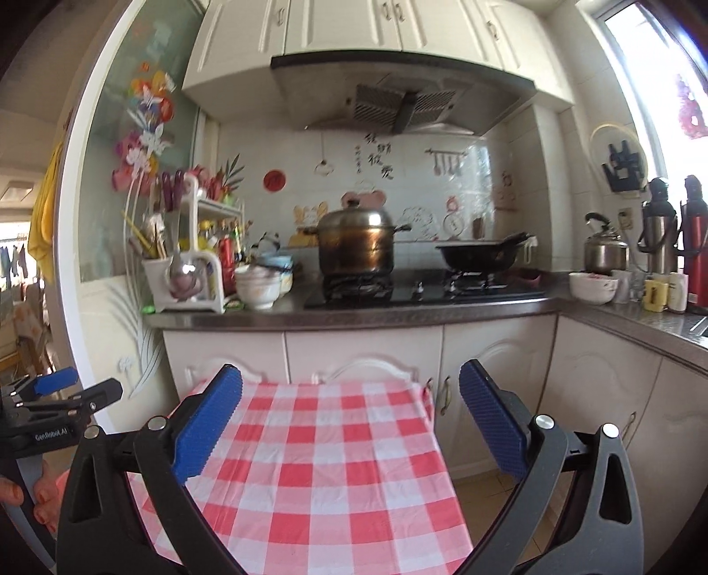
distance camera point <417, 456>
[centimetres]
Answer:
About 40.0 centimetres from the camera.
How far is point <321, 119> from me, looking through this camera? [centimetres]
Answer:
102.2 centimetres.
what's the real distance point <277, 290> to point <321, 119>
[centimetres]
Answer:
Estimated: 81.3 centimetres.
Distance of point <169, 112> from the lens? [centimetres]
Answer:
68.5 centimetres from the camera.
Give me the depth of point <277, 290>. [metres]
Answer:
I'd estimate 0.710 metres.
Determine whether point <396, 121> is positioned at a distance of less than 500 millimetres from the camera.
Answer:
No.
